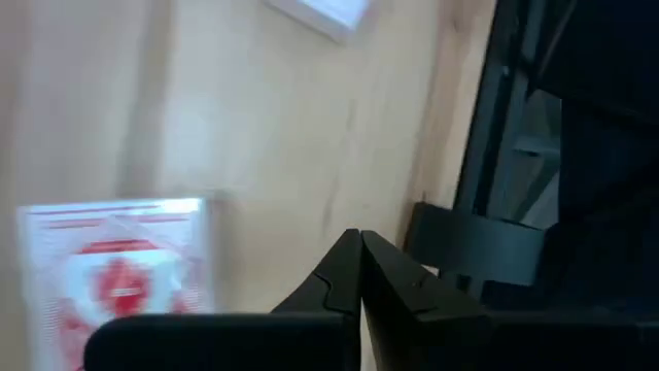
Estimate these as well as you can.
What depth would a depth sensor at the camera report for the surface at (x=474, y=273) in centimetres? Leave out the unit.
14.6
Quick one: depth of the surface at (x=412, y=43) in centimetres? Leave out the unit.
14.6
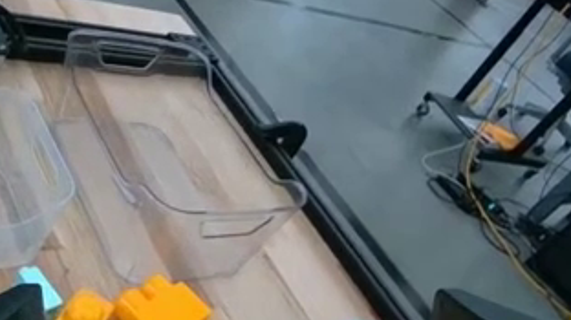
What depth would a depth sensor at the camera report for the surface at (x=107, y=112) in centimetres? Leave out the unit.
69.0
Quick one: depth of the surface at (x=266, y=37) in centimetres? Leave out the unit.
385.4
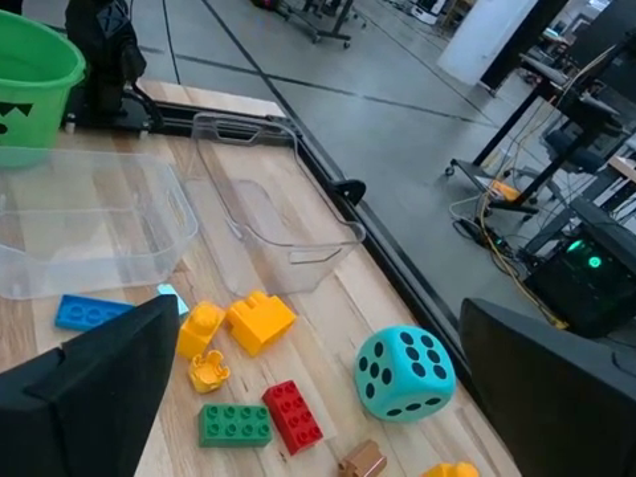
What depth would a depth sensor at the camera report for the surface at (x=447, y=123) in centimetres? Leave out the unit.
511.3
Quick one: depth of the surface at (x=394, y=40) in centimetres? Leave out the unit.
659.9
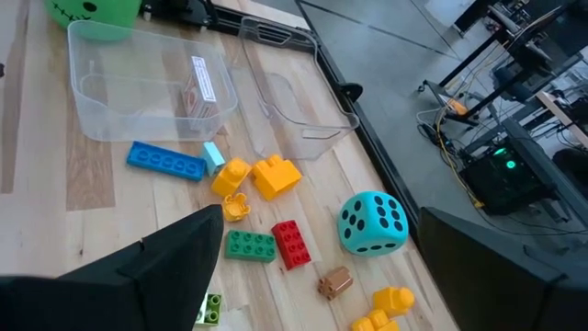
What depth would a depth sensor at the camera report for the surface at (x=509, y=128) in centimetres? Leave out the unit.
279.9
Quick one: depth of the surface at (x=163, y=239) in centimetres? Leave out the unit.
7.6
